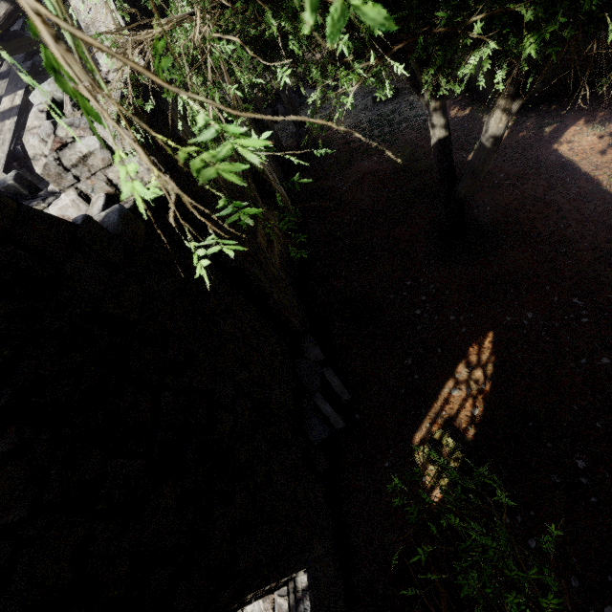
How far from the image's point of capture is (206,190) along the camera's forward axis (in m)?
4.76

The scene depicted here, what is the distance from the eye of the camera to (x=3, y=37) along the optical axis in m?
6.54

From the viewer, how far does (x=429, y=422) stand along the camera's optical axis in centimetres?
625

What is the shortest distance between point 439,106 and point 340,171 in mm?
7013

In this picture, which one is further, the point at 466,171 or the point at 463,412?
the point at 466,171

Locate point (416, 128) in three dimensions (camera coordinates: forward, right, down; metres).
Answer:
(11.98, 4.32, -6.94)

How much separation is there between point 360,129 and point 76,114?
12.7 meters

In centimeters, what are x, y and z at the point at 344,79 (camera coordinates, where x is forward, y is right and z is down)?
(194, 25, -143)

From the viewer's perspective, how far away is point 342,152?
13.4 m

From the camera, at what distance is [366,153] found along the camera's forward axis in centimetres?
1240

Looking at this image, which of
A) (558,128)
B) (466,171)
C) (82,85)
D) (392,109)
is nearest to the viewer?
(82,85)

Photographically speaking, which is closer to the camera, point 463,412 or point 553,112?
point 463,412

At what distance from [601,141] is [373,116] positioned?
8.64 meters

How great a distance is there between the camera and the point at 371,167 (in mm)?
11859

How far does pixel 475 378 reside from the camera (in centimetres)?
633

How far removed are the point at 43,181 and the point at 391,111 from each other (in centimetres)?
1542

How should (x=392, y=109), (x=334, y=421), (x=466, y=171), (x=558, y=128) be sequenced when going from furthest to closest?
(x=392, y=109) → (x=558, y=128) → (x=466, y=171) → (x=334, y=421)

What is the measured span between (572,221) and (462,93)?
308 inches

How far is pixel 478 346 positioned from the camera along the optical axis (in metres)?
6.64

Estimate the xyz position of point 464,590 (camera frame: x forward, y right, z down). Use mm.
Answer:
(1243, 643, 1156)

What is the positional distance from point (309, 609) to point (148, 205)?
5664mm

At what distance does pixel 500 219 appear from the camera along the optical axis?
8.16 metres

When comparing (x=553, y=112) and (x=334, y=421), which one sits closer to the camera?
(x=334, y=421)
